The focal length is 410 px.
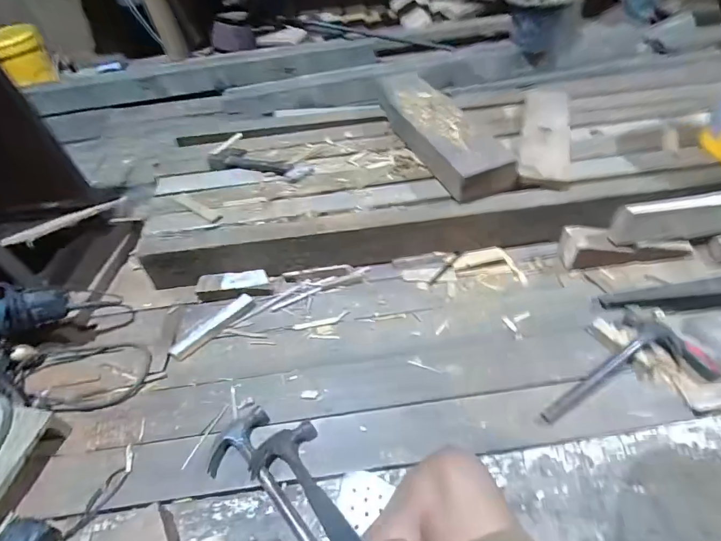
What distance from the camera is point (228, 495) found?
680mm

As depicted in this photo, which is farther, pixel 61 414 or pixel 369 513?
pixel 61 414

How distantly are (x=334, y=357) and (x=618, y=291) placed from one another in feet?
2.062

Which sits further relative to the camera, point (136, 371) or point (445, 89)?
point (445, 89)

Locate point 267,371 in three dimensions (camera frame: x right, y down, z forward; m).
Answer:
(-0.192, 0.209, 0.845)

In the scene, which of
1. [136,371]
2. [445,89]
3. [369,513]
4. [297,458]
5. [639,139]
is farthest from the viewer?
[445,89]

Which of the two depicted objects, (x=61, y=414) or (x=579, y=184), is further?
(x=579, y=184)

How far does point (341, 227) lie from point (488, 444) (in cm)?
54.8

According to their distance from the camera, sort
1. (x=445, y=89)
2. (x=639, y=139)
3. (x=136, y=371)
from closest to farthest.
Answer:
(x=136, y=371) < (x=639, y=139) < (x=445, y=89)

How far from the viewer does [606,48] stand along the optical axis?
1.571 m

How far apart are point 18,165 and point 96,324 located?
0.395 m

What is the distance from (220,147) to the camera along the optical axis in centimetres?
123.9

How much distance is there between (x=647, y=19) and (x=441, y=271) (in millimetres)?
1670

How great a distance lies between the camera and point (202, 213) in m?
0.986

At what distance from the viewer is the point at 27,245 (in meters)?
0.886

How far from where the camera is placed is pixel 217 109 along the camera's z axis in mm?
1551

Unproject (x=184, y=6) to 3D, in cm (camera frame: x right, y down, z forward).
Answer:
(-71.3, -107.1, 165.9)

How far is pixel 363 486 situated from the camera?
0.632m

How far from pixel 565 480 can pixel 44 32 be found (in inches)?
90.48

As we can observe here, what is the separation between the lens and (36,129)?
96.2 centimetres

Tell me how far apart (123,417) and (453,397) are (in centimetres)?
62.1

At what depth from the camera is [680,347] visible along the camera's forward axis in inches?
29.37

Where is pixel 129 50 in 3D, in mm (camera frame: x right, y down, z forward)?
(-1080, -1029, 1919)
